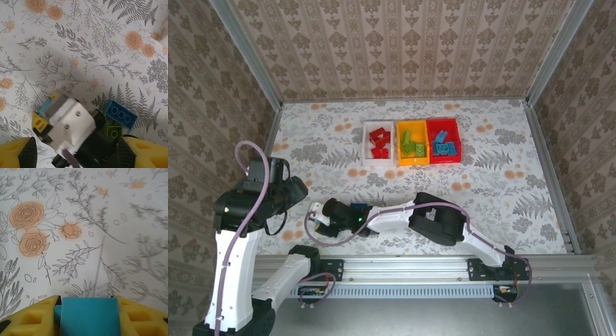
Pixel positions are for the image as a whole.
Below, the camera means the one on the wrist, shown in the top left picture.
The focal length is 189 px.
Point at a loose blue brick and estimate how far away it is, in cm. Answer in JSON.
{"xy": [121, 114], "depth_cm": 36.8}
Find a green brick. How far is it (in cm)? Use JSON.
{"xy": [113, 131], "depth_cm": 35.6}
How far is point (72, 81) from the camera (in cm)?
36.9
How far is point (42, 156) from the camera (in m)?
0.346
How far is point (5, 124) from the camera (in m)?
0.335
